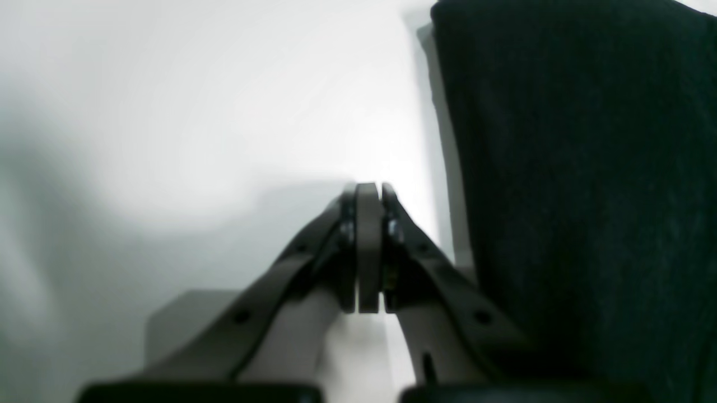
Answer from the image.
the T-shirt at pixel <588, 168> distance to camera:
0.123 m.
distance camera to the spot at <110, 304>:
0.118 m.
the spot at <423, 267> depth value:
0.076 m.
distance camera to the spot at <350, 188>:
0.125 m.
the spot at <452, 300> distance to camera:
0.066 m.
viewer distance to the spot at <414, 249>:
0.084 m.
